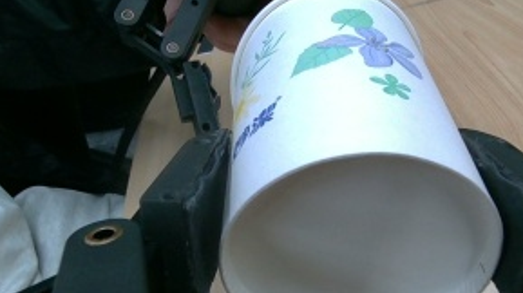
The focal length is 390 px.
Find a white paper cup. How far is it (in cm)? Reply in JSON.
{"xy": [362, 232], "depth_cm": 7.3}
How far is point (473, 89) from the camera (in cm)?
33.5
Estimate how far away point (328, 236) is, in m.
0.073
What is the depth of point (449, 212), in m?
0.072
